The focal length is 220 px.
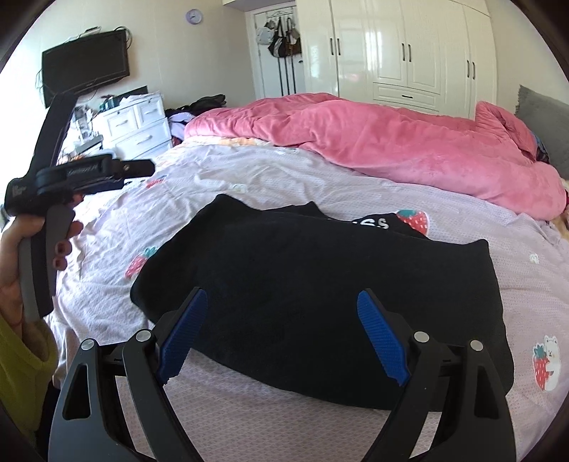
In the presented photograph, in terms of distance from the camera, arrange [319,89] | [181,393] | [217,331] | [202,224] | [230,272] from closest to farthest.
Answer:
1. [181,393]
2. [217,331]
3. [230,272]
4. [202,224]
5. [319,89]

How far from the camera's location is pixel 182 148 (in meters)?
0.764

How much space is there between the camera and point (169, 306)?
0.680ft

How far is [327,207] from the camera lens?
34.8 centimetres

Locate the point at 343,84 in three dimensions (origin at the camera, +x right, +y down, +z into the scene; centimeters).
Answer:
(69.5, -171.2, 198.9)

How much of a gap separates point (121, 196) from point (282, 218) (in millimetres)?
463

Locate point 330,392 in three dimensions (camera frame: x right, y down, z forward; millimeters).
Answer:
(39, 129, 140)

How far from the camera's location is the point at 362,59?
1.711m

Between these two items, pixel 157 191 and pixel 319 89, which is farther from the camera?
pixel 319 89

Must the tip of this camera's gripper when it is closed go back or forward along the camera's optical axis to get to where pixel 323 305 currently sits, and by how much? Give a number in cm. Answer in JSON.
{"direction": "forward", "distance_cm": 6.9}

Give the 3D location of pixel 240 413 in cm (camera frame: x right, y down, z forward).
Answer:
(-3.5, 15.0, 13.4)

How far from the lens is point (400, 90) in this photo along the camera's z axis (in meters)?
1.759

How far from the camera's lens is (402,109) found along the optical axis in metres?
1.007

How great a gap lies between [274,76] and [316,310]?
11.526ft

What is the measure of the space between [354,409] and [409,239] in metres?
0.219

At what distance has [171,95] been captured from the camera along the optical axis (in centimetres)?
167.1

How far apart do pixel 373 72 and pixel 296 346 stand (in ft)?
8.709

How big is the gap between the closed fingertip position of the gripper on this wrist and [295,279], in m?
0.097

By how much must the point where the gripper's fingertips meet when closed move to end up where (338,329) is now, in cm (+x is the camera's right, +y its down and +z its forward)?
(4.9, 4.9, 4.9)

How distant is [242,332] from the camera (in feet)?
0.627

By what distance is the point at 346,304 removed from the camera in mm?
198

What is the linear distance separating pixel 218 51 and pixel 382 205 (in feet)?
9.767

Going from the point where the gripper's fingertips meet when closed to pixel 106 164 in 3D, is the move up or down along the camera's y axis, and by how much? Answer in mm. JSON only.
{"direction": "up", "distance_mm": 90}

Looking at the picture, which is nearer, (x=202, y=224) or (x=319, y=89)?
(x=202, y=224)

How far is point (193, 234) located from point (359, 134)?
0.401 meters

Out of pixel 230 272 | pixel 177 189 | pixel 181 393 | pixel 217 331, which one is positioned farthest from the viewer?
pixel 177 189

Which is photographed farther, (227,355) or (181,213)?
(181,213)
